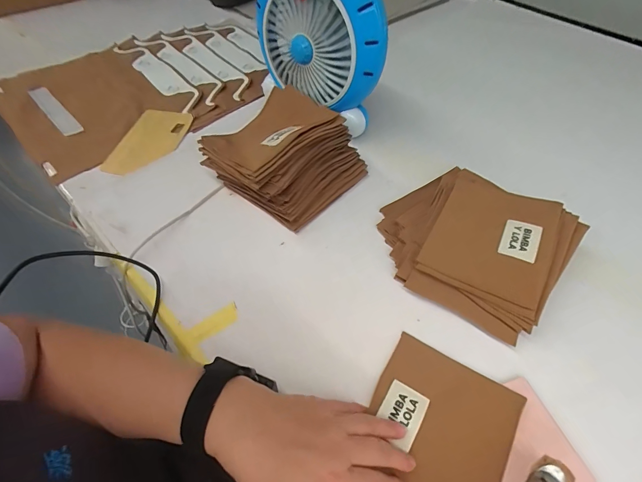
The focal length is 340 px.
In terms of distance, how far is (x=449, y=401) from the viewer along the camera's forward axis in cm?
36.0

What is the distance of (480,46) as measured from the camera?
3.625 ft

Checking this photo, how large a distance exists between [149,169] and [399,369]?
1.574 ft

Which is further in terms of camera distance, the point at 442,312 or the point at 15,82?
the point at 15,82

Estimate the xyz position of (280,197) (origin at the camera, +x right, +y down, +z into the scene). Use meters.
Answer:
(-0.056, -0.060, 0.474)

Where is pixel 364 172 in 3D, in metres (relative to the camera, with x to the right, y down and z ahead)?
(0.073, -0.113, 0.567)

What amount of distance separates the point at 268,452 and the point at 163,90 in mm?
733

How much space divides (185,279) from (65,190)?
1.076 ft

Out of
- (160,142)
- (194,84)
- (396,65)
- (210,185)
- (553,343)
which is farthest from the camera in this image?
(396,65)

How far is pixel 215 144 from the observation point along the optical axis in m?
0.521

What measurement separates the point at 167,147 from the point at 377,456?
2.125ft

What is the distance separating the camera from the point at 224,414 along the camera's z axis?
0.845ft

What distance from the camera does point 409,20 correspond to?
1057mm

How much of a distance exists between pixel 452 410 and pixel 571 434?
0.394ft

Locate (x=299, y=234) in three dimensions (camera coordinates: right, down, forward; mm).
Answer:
(-31, -9, 493)

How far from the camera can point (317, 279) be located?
459 millimetres

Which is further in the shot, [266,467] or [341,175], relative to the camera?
[341,175]

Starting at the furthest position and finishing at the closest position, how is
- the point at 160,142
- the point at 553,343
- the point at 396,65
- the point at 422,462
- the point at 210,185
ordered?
the point at 396,65, the point at 160,142, the point at 210,185, the point at 553,343, the point at 422,462

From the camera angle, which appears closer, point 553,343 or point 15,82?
point 553,343

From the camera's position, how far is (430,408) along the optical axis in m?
0.354

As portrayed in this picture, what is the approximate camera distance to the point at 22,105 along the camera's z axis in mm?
683

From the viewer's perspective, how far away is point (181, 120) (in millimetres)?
672

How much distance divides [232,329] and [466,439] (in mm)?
273
